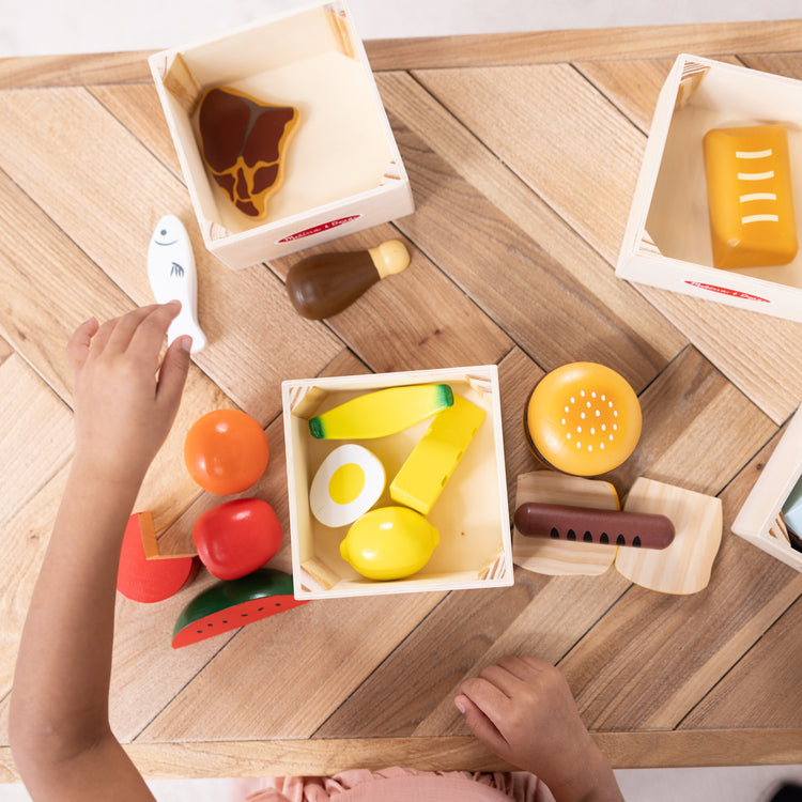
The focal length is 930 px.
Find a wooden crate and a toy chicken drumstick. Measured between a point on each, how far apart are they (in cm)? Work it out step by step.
Wooden crate: at (451, 512), depth ≈ 53.3 cm
Toy chicken drumstick: at (341, 277), depth ≈ 54.5 cm
Difference in the image plane ≈ 15.1 cm
Depth difference = 54.5 − 53.3 = 1.2 cm
Straight-line distance = √(difference in the image plane² + depth difference²) = √(15.1² + 1.2²) = 15.1 cm
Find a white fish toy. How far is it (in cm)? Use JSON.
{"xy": [175, 277], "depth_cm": 56.0}
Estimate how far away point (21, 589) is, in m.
0.559
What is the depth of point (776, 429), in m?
0.555
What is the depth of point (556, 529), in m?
0.528
